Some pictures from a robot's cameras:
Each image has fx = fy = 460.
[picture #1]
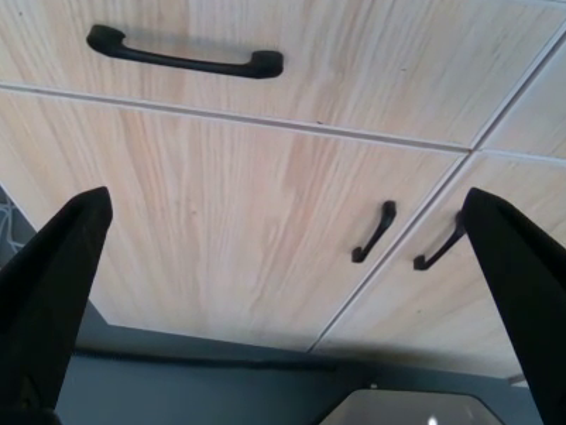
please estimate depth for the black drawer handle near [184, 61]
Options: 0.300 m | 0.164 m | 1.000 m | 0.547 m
0.300 m
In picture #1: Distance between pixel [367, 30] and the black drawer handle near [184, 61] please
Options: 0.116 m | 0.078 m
0.116 m
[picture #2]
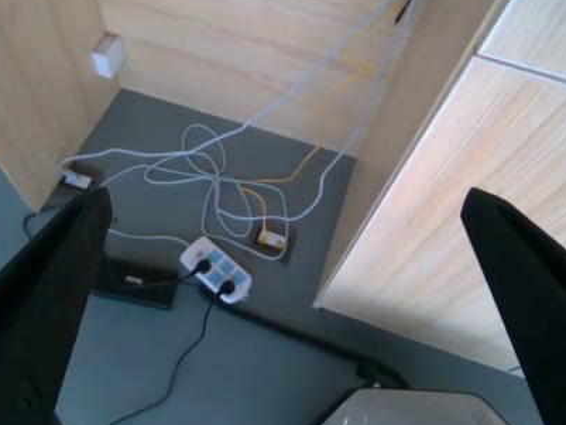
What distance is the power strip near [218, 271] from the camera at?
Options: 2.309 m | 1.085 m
1.085 m
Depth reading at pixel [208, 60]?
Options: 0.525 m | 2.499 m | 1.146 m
1.146 m
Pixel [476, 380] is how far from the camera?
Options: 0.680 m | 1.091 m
1.091 m
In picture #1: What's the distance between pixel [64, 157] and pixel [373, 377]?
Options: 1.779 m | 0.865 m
0.865 m
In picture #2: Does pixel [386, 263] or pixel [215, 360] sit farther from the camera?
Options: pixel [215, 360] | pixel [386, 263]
pixel [215, 360]
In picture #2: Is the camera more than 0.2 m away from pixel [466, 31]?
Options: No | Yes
Yes
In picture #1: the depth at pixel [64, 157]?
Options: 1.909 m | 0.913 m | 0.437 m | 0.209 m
0.437 m
